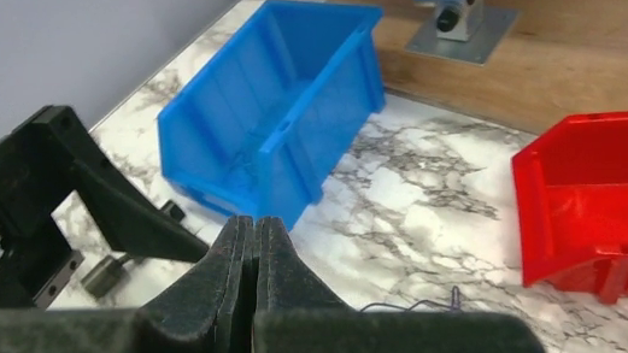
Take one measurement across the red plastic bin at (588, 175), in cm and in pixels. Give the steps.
Physical size ≈ 13.0 cm
Edge pixels: (585, 115), (585, 290)
Apparent size = 290 - 115 = 175 px
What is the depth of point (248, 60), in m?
0.547
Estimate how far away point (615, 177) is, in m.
0.384
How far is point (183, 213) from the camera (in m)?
0.528
